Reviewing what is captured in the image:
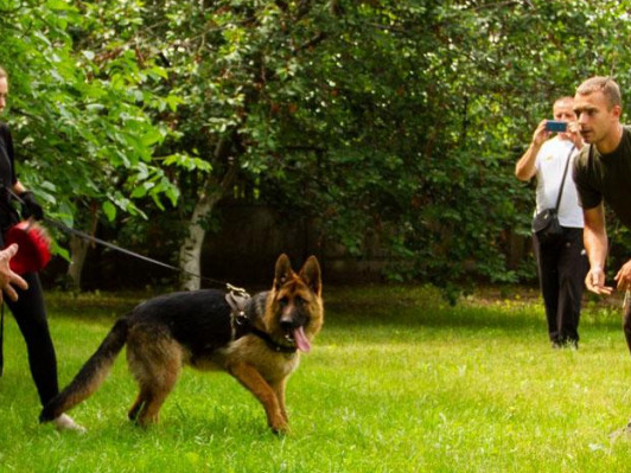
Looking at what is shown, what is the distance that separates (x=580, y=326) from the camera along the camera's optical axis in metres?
14.1

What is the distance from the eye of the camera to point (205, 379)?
8.69 metres

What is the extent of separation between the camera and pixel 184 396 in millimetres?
7613

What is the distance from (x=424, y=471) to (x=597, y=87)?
2439mm

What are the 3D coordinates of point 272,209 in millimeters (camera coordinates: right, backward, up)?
(-775, -19295, 484)

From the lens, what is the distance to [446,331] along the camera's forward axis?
14.0 metres

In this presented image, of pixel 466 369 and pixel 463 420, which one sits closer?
pixel 463 420

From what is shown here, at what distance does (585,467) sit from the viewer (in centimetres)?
552

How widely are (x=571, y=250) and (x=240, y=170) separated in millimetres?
5934

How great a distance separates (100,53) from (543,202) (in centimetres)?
649

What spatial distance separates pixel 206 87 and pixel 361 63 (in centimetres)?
244

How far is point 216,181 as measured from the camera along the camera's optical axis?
15.7 m

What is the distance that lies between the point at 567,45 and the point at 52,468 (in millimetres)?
11853

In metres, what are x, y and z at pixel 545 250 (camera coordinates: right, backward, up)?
(2.27, -11.07, -0.15)

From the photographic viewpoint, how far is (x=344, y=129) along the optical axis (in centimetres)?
1552

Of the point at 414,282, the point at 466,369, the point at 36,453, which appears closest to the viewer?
the point at 36,453

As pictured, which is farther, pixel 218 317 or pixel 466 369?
pixel 466 369

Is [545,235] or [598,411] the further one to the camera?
[545,235]

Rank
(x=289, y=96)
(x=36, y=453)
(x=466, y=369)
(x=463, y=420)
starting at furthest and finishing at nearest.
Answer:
(x=289, y=96) > (x=466, y=369) > (x=463, y=420) > (x=36, y=453)

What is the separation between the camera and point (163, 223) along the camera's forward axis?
646 inches

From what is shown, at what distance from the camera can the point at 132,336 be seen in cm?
630

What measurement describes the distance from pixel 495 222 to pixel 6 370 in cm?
820

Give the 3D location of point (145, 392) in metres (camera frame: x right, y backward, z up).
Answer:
(-1.01, -6.35, -0.93)
